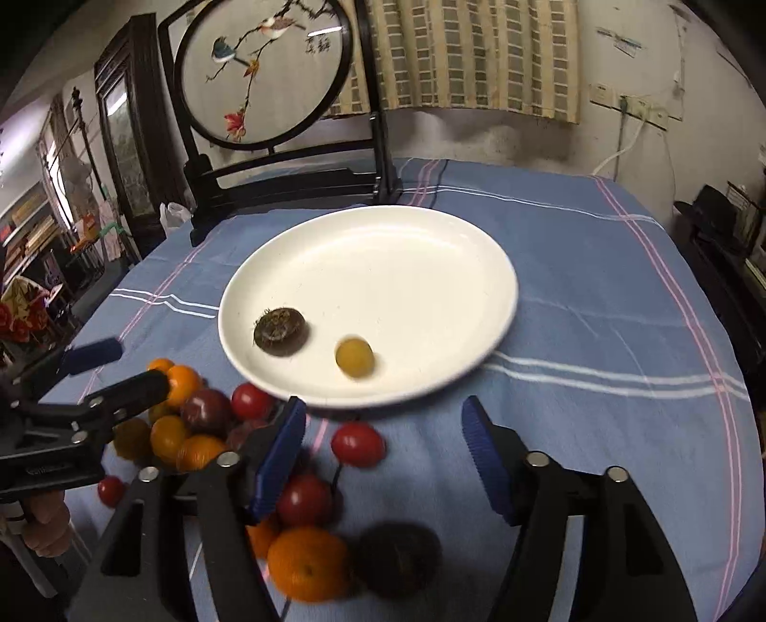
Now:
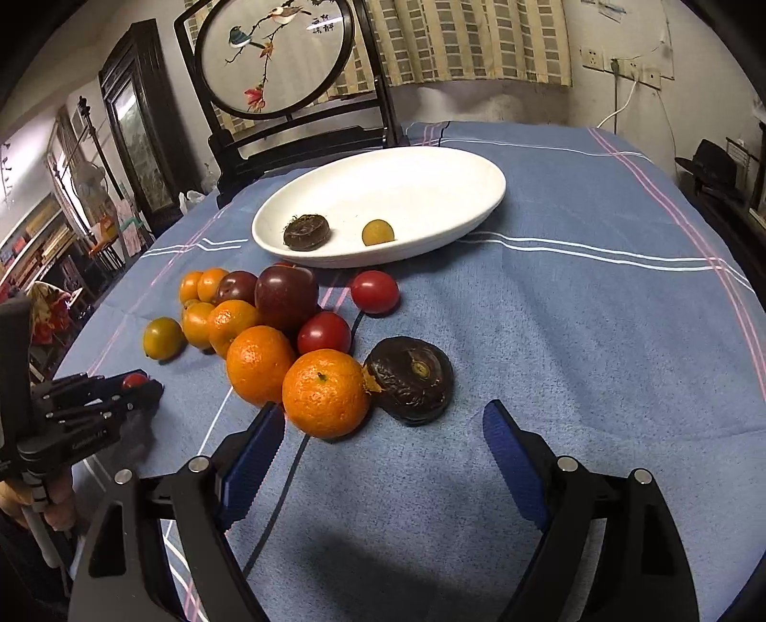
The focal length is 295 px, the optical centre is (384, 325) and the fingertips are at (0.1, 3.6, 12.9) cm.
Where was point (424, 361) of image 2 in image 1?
[411, 562]
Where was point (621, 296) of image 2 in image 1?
[618, 443]
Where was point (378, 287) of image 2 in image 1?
[361, 447]
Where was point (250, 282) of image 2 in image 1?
[220, 408]
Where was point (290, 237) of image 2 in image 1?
[260, 338]
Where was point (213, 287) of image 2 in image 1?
[181, 394]
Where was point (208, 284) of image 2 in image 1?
[177, 387]
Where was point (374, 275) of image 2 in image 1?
[355, 431]
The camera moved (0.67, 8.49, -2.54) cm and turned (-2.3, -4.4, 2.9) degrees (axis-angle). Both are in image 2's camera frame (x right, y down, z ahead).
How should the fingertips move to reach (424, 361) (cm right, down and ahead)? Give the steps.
In image 1: (411, 562)
Lens distortion: too large to triangulate
Depth ≈ 13.5 cm
Right of the camera = (x - centre x) · depth / focal length = (424 - 384) · 13.5 / 295 = 1.8 cm
Down from the camera = (y - centre y) · depth / focal length = (361 - 325) · 13.5 / 295 = 1.6 cm
From the fingertips = (right, down, depth) - fingertips = (1.8, 1.6, 13.5) - (0.1, 3.6, 12.9) = (1.7, -2.0, 0.6) cm
Between the fingers? maybe
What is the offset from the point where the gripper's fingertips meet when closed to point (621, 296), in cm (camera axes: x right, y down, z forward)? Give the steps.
In image 1: (618, 443)
Lens distortion: too large to triangulate
Depth ≈ 15.6 cm
Right of the camera ≈ 16.5 cm
Down from the camera ≈ -2.0 cm
From the fingertips = (right, down, depth) - fingertips = (16.5, -2.0, 15.6) - (0.1, 3.6, 12.9) = (16.4, -5.6, 2.7) cm
Between the fingers? no
